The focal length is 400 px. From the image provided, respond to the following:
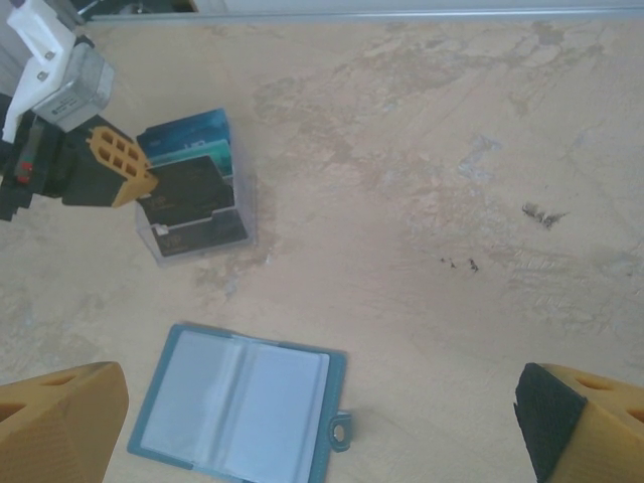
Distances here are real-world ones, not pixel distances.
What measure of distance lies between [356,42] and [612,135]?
312mm

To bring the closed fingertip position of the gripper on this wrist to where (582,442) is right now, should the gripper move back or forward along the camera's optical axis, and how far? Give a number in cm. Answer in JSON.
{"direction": "back", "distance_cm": 2.1}

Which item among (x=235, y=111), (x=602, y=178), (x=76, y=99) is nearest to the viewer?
(x=76, y=99)

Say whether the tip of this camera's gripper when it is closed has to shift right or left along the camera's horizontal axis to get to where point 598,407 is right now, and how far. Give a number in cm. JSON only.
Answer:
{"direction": "right", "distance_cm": 4.9}

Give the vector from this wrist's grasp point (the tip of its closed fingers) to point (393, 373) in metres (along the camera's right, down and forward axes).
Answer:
(0.056, 0.068, 0.206)

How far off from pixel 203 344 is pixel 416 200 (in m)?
0.231

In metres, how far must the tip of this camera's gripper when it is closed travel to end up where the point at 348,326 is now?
0.237

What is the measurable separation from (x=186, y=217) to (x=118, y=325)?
0.123 metres

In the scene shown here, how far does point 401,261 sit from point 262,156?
204 millimetres

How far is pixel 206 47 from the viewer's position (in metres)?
0.588

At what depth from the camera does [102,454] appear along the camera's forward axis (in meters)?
0.086

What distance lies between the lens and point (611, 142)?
356 millimetres

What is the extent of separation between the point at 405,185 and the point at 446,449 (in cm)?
22.6

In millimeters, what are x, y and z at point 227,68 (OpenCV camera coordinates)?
(-127, -236, 548)

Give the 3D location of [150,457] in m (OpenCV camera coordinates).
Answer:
(-0.132, 0.170, 0.306)

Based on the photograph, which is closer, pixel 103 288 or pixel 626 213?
pixel 626 213

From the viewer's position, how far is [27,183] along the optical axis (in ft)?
0.851

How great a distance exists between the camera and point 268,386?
0.310 meters

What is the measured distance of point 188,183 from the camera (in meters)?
0.354

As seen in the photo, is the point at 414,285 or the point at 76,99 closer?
the point at 76,99

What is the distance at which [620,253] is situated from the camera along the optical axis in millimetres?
306

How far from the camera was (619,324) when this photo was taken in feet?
0.924

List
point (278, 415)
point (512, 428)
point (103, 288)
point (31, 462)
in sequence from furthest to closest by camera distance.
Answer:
point (103, 288) → point (278, 415) → point (512, 428) → point (31, 462)

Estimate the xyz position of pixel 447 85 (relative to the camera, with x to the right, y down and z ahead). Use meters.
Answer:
(0.142, -0.171, 0.438)

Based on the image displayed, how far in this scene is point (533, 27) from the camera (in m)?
0.452

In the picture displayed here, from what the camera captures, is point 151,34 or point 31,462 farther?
point 151,34

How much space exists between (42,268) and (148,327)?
0.171 m
